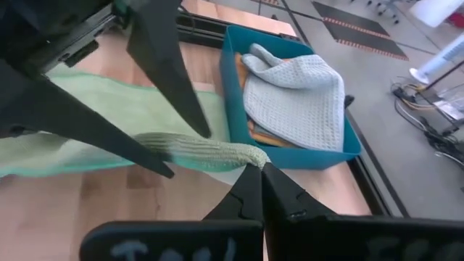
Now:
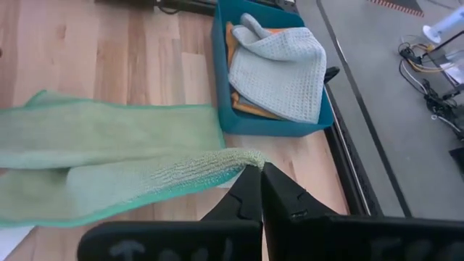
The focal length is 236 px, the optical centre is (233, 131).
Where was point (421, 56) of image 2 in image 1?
[414, 95]
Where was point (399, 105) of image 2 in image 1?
[402, 142]
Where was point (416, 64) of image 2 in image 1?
[410, 102]
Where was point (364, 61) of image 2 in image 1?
[360, 101]
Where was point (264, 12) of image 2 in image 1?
[273, 43]
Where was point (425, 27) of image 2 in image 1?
[411, 69]
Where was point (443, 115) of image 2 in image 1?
[446, 151]
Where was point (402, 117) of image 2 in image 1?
[406, 154]
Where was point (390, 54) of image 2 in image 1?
[384, 93]
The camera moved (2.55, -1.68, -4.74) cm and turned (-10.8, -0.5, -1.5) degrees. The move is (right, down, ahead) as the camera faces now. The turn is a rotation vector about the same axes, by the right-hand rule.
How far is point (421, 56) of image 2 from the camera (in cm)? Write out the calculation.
Match in image 1: (414, 95)
Lens distortion: small
With the camera's turn undone = (414, 95) rotated by (10.8, 0.5, 1.5) degrees = (427, 52)
Parallax in x = 427 - 421 = 6 px, too small to triangulate
Estimated depth ≈ 258.3 cm
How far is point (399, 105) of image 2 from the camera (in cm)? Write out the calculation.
Match in image 1: (402, 142)
Lens distortion: small
With the camera's turn undone = (402, 142) rotated by (10.8, 0.5, 1.5) degrees = (407, 102)
Parallax in x = 407 - 399 = 8 px, too small to triangulate
Estimated depth ≈ 213.1 cm
